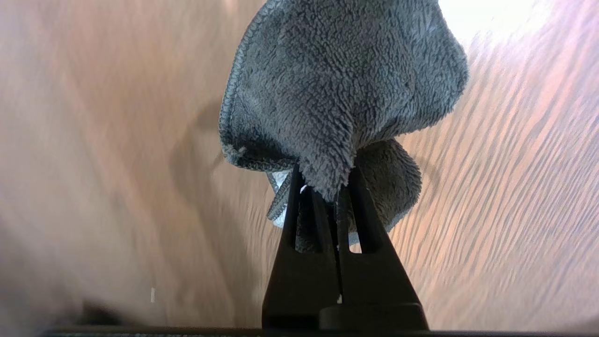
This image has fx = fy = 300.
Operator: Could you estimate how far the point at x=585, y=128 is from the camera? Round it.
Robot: 23 cm.
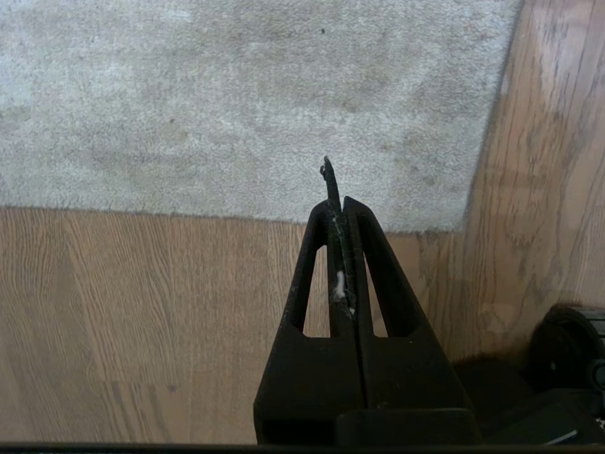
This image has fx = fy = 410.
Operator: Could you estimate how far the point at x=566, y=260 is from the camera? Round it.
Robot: 50 cm.
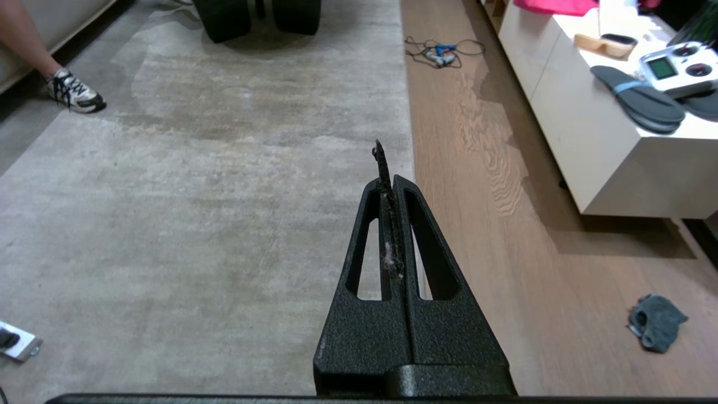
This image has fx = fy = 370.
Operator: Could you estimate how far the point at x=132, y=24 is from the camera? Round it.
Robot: 195 cm.
